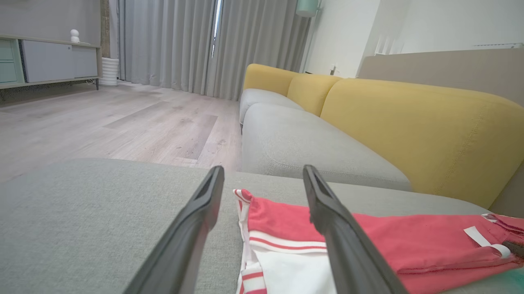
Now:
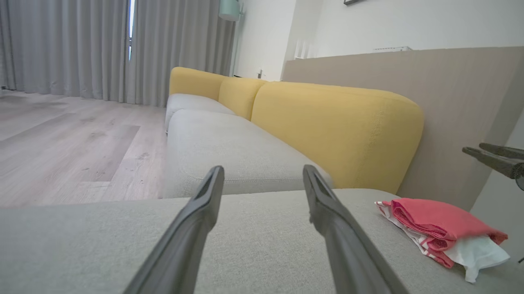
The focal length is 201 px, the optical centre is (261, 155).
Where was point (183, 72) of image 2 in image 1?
[257, 68]
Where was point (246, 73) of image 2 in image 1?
[317, 69]
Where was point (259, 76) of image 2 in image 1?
[332, 72]
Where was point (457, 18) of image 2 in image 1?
out of view
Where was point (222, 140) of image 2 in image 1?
[299, 132]
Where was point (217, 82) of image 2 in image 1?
[287, 78]
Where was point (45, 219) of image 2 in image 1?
[186, 173]
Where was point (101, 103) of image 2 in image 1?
[187, 94]
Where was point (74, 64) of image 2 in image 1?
[169, 61]
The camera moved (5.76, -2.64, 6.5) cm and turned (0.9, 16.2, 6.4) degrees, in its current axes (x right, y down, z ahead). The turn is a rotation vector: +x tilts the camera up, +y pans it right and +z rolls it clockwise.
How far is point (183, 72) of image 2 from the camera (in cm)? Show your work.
In image 1: (257, 68)
Lens distortion: small
Corrected for the turn = (257, 68) rotated by (-0.9, -16.2, -6.4) degrees = (188, 71)
Shift in x = 188 - 183 = 5 px, too small to triangulate
Depth by eye ≈ 246.4 cm
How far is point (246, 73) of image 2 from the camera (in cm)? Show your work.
In image 1: (317, 69)
Lens distortion: small
Corrected for the turn = (317, 69) rotated by (-0.9, -16.2, -6.4) degrees = (249, 73)
Shift in x = 249 - 246 = 3 px, too small to triangulate
Depth by eye ≈ 270.8 cm
